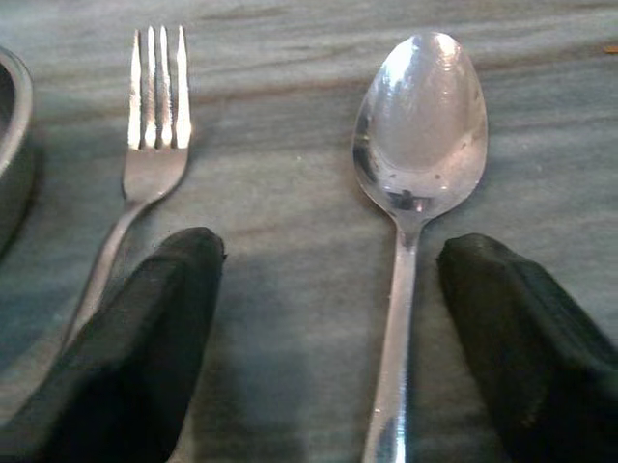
Prompt: From this vantage point, how far off is the spot at column 529, row 59? Give it in cm. No need to be exact. Say it as you would aloud.
Response: fifteen centimetres

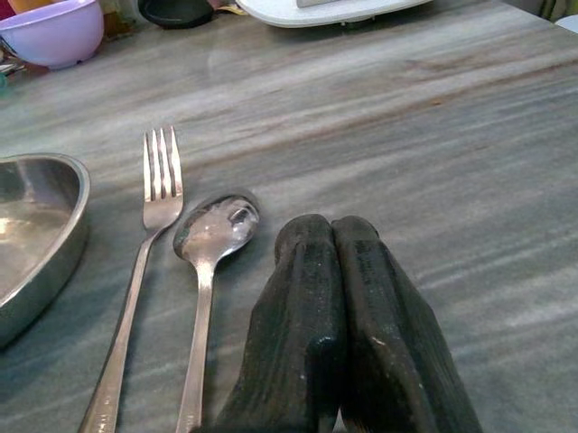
Prompt: From this vantage point, how far off is the spoon at column 212, row 239? Give it in cm. No need to be exact. Say it as you would aloud.
Response: sixteen centimetres

